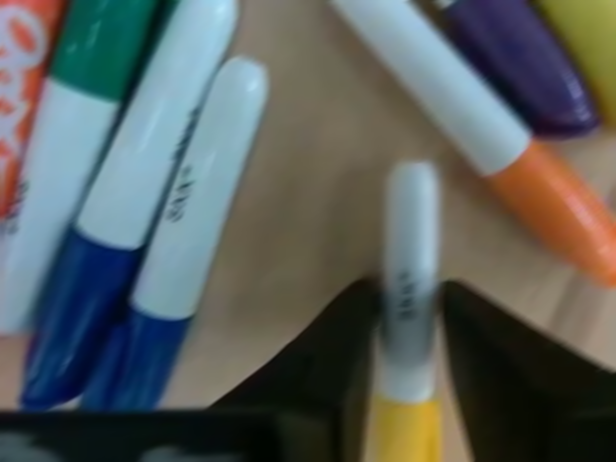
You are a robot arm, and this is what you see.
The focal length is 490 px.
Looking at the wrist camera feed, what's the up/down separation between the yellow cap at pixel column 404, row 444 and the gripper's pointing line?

0.028 metres down

